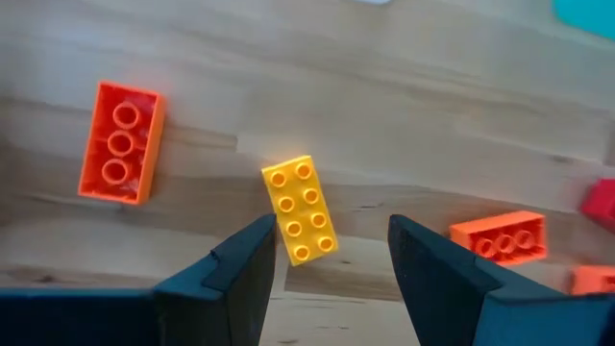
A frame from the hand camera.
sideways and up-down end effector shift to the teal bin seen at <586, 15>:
Right 21 cm / up 9 cm.
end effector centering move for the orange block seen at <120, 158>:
Left 12 cm / up 0 cm.
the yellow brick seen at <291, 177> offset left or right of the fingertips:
Left 2 cm.
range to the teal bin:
24 cm.
